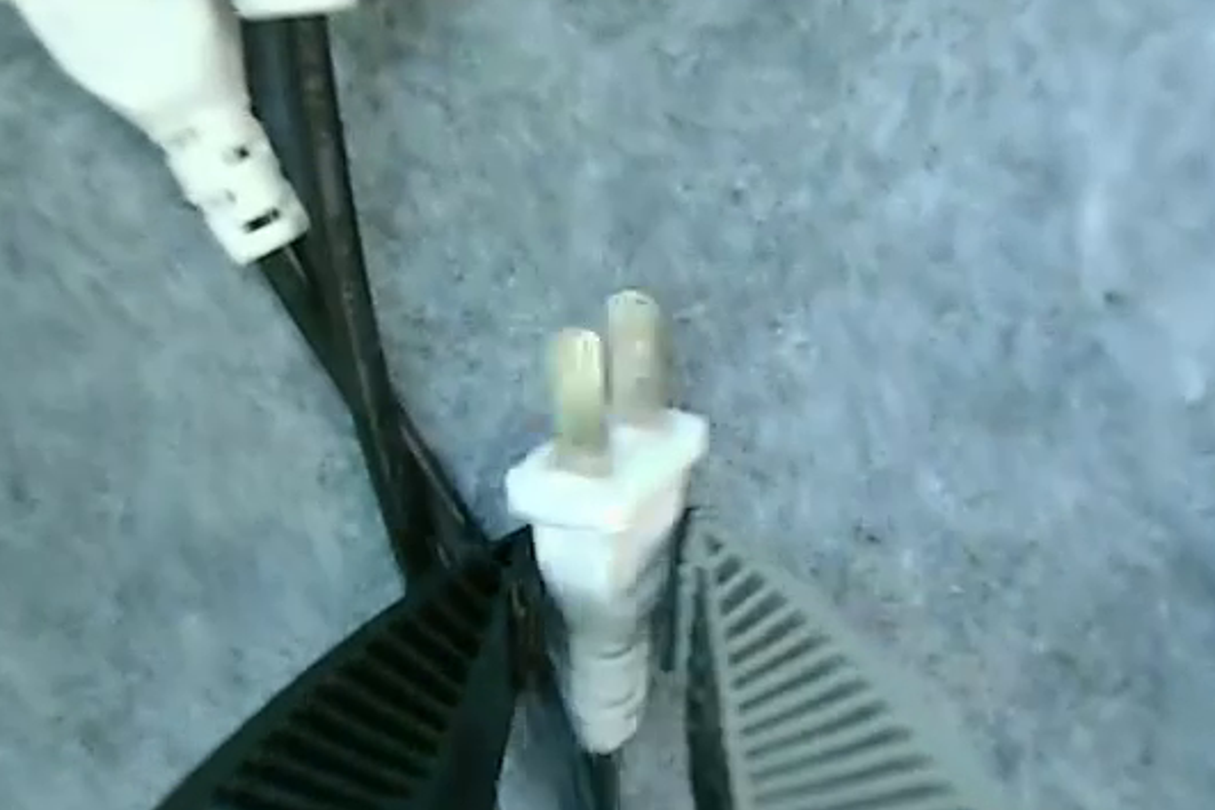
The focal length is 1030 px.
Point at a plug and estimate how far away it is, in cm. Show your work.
Pixel: (602, 488)
Endpoints: (509, 497), (671, 536)
Apparent span = sqrt((671 - 509)**2 + (536 - 497)**2) = 167 px
Real span ~ 1.8 cm
Depth = focal length * real span / apparent span = 1030 * 1.8 / 167 = 11.1 cm
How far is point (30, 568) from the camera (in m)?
0.13
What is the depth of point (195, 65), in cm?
10.2
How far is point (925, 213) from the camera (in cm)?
10.7
